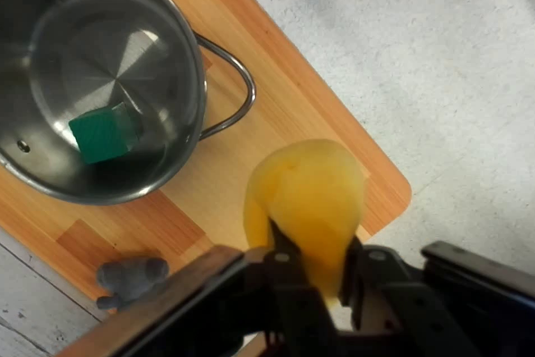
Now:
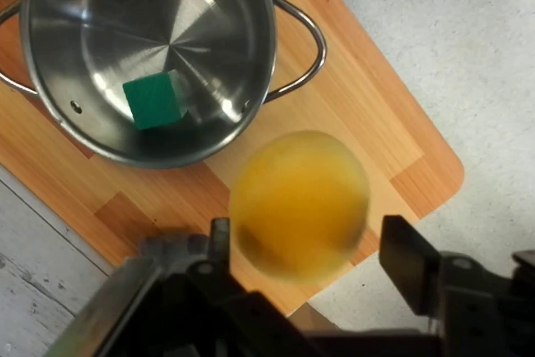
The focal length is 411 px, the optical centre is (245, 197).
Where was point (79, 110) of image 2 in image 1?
[27, 148]
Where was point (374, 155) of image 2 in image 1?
hidden
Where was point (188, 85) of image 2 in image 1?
[136, 116]
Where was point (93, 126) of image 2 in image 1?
[41, 164]
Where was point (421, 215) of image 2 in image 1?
[372, 231]
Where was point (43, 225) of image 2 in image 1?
[4, 255]
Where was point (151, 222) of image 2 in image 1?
[111, 246]
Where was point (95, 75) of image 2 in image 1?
[46, 111]
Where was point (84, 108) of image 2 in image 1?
[32, 145]
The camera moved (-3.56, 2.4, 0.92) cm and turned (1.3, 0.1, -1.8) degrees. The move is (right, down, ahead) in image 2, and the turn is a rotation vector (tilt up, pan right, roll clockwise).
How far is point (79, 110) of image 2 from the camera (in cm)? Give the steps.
Match in image 1: (27, 148)
Lens distortion: small
With the camera's turn undone = (27, 148) rotated by (-1.3, -0.1, 1.8) degrees = (28, 151)
Disparity in x = 28 - 79 = -51 px
Pixels from centre = 28 - 245 = -217 px
Depth = (focal length * move right - pixels from centre * move ahead) / disparity = (411 * (-3.56) - (-217) * 0.92) / (-51) = (-1463.16 - (-199.64)) / (-51) = -1263.52 / (-51) = 24.8 cm
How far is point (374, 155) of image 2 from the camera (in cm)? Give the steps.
Match in image 1: hidden, so can't triangulate
Depth: about 30.5 cm
